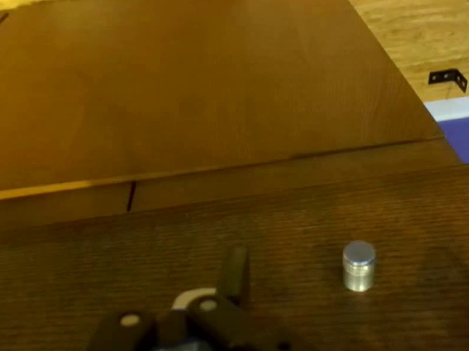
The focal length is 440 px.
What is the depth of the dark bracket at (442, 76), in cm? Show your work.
Physical size ≈ 11.5 cm
Endpoints: (429, 73), (467, 82)
Size in pixels = √((467 − 429)² + (82 − 73)²) = 39 px
Distance = focal length × physical size ÷ size in pixels = 440 × 11.5 ÷ 39 = 129.7 cm
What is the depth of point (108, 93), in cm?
65.1
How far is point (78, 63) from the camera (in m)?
0.74
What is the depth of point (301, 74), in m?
0.66
